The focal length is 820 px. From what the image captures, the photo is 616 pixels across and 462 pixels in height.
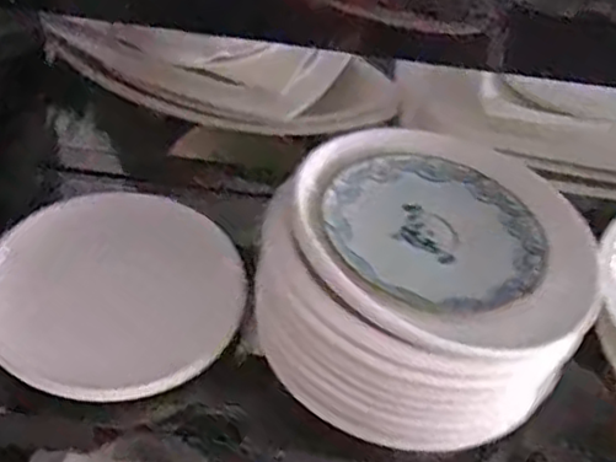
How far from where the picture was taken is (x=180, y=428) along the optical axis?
0.73 meters

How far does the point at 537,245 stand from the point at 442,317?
11.1 centimetres

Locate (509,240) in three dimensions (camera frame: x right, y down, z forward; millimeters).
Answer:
(156, 7, 647)

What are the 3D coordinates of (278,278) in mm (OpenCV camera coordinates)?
(-22, 35, 607)

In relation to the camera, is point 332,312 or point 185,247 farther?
point 185,247

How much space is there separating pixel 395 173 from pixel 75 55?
1.327ft

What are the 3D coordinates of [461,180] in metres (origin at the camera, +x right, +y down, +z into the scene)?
(0.129, -0.043, 0.698)

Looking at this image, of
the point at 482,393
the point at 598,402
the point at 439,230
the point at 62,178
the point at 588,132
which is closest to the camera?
the point at 482,393

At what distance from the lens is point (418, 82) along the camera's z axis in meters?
0.89

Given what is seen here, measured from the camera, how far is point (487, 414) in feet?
2.00

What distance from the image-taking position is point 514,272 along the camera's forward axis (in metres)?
0.62

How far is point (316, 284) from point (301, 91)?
349 mm

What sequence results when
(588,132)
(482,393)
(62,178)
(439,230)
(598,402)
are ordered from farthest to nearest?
(62,178) → (588,132) → (598,402) → (439,230) → (482,393)

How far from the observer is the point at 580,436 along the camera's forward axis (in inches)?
29.60

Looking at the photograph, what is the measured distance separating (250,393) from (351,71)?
0.36 m

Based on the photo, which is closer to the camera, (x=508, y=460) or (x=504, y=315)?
(x=504, y=315)

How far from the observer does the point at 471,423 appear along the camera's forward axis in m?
0.61

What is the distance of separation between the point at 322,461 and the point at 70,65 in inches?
19.43

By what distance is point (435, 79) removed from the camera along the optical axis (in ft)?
2.82

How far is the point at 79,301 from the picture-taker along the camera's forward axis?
0.67 m

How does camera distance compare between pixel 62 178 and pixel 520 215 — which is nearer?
pixel 520 215

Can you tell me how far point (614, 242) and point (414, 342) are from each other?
226 millimetres

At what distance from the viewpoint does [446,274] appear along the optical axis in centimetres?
62.1
